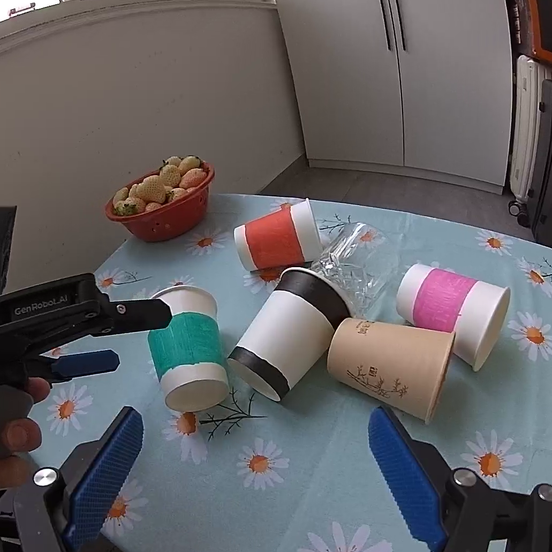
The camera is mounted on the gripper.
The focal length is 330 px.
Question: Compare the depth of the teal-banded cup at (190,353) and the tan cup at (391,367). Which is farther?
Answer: The teal-banded cup is further.

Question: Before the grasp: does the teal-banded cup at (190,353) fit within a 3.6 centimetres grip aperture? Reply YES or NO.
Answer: NO

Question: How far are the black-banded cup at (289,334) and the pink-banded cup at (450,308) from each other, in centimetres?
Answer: Estimated: 13.1 centimetres.

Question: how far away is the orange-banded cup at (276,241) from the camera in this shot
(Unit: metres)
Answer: 0.345 metres or so.

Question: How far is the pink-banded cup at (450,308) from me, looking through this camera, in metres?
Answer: Looks like 0.225 metres.

